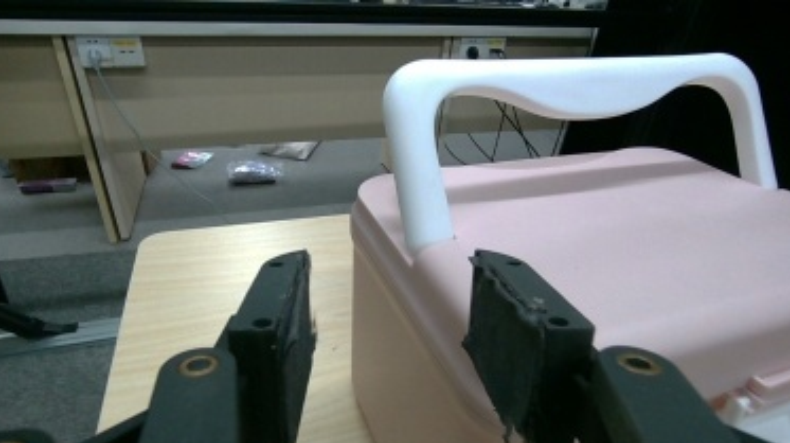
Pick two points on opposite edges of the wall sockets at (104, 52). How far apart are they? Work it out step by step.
True size: about 16.7 cm
Edge pixels: (79, 52), (142, 52)
Size in the image = 142 - 79 = 63 px
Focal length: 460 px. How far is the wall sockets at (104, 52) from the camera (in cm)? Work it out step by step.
Depth = focal length * true size / size in the image = 460 * 16.7 / 63 = 121.9 cm
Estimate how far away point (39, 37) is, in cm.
124.1
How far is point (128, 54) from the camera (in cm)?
130.8
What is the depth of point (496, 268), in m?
0.095
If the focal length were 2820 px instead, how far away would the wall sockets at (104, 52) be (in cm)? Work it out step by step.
Depth = focal length * true size / size in the image = 2820 * 16.7 / 63 = 747.5 cm
